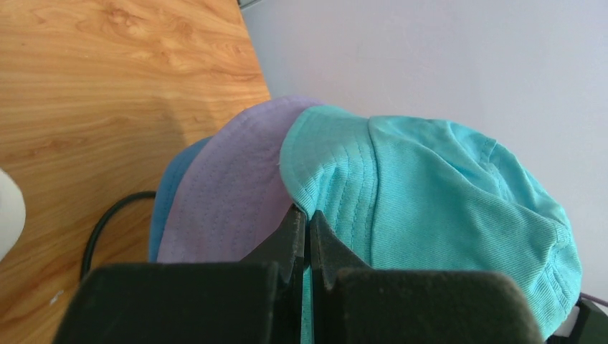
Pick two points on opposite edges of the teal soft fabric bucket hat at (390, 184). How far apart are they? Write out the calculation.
Actual size ≈ 16.6 cm
Edge pixels: (284, 141), (579, 262)
Size in pixels = sqrt((579 - 284)^2 + (262 - 141)^2) = 319 px
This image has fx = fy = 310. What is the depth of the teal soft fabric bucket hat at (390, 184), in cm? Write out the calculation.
Depth = focal length * actual size / size in pixels = 310 * 16.6 / 319 = 16.1 cm
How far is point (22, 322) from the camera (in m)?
0.169
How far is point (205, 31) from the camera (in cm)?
46.0
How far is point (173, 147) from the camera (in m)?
0.326
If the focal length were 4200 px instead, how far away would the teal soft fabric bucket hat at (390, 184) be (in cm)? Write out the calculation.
Depth = focal length * actual size / size in pixels = 4200 * 16.6 / 319 = 218.6 cm
